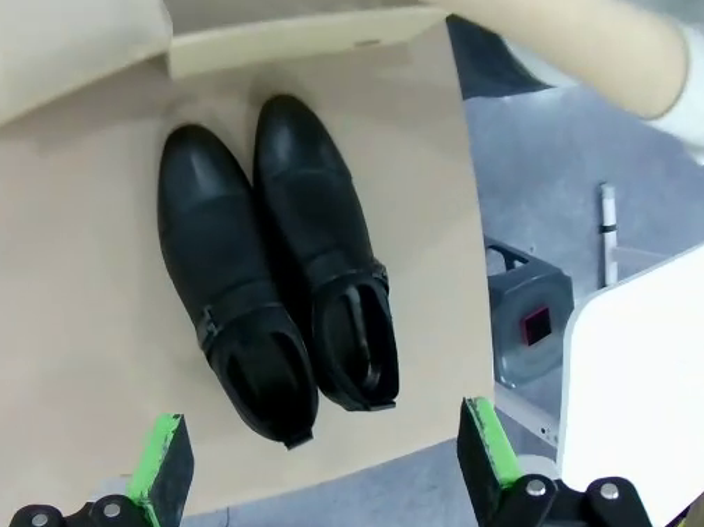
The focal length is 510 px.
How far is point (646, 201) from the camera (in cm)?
162.0
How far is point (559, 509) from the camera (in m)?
0.08
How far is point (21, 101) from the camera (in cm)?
38.7
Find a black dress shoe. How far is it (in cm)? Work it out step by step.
Location: (211, 241)
Edge pixels: (175, 131), (281, 442)
Size in pixels = √((281 − 175)² + (442 − 131)²) = 329 px
True size ≈ 25.9 cm
Distance from the camera = focal length × true size ÷ size in pixels = 510 × 25.9 ÷ 329 = 40.1 cm
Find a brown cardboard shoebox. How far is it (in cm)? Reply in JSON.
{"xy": [31, 18], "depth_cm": 37.7}
